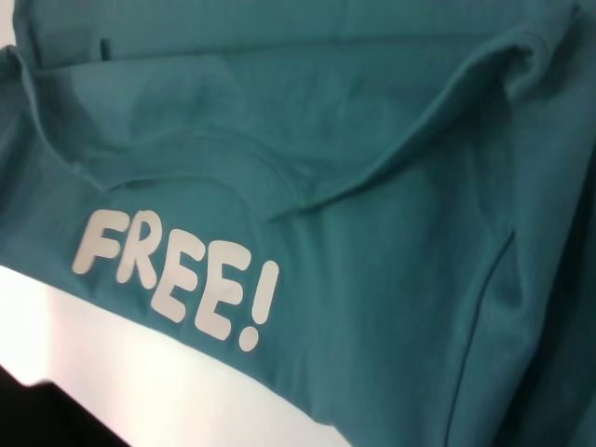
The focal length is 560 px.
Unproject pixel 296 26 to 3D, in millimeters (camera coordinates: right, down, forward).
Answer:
(-4, -104, 297)

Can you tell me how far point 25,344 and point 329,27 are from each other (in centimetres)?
36.8

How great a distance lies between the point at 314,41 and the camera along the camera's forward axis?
0.291m

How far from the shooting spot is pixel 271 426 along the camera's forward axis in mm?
293

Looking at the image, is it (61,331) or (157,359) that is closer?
(157,359)

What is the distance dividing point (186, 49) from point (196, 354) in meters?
0.185

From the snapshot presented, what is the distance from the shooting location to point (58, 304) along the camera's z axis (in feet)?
1.455

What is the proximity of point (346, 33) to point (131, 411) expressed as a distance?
0.271m

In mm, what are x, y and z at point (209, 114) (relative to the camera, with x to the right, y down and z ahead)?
(-55, -65, 331)

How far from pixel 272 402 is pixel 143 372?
11.3 centimetres

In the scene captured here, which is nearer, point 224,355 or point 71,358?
point 224,355

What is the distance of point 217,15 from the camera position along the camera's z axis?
33.2cm

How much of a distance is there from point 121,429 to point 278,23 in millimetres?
277

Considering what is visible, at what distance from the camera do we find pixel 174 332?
13.15 inches

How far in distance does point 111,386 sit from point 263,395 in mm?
145

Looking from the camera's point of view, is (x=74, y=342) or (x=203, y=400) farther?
(x=74, y=342)

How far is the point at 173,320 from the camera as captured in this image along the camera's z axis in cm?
33.4

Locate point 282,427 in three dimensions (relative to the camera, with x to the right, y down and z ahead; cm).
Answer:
(-1.1, 10.3, 28.9)

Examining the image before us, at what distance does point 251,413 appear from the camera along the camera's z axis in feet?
0.995

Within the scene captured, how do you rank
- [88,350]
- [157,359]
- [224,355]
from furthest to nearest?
1. [88,350]
2. [157,359]
3. [224,355]

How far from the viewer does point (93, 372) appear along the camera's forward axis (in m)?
0.405

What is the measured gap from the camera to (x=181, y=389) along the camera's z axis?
342mm

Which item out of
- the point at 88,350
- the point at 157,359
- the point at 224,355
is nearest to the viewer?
the point at 224,355
